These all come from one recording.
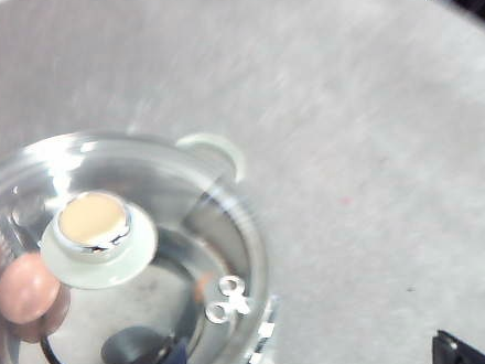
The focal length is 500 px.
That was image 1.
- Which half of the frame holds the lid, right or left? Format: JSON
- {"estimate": "left"}
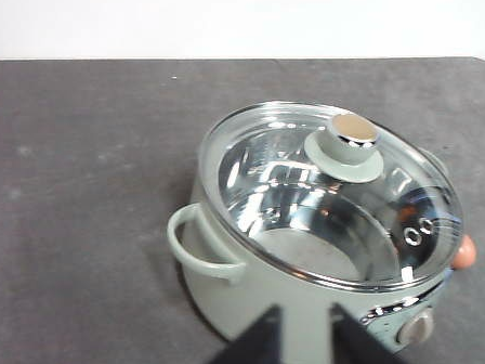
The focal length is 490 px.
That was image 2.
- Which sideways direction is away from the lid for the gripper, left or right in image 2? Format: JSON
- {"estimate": "left"}
